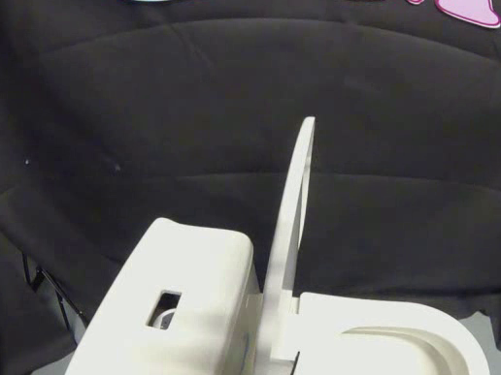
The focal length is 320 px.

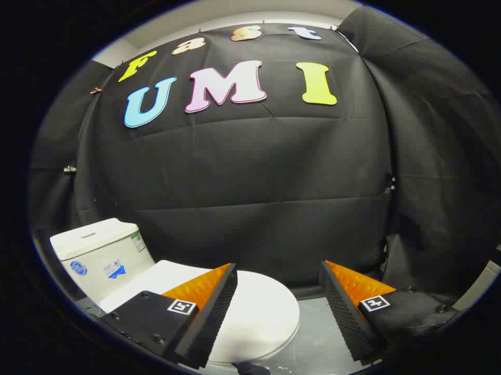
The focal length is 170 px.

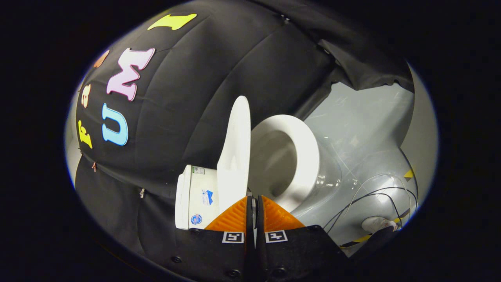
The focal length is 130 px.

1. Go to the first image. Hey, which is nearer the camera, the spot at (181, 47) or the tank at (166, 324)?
Pretty sure it's the tank at (166, 324).
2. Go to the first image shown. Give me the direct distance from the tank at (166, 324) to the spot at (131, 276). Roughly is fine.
Best guess: 10 centimetres.
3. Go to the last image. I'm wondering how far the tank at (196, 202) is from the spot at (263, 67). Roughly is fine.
I get 79 centimetres.
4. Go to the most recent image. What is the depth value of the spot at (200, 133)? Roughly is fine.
Approximately 72 centimetres.
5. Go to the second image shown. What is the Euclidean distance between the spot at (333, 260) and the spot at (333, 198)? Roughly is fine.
34 centimetres or so.
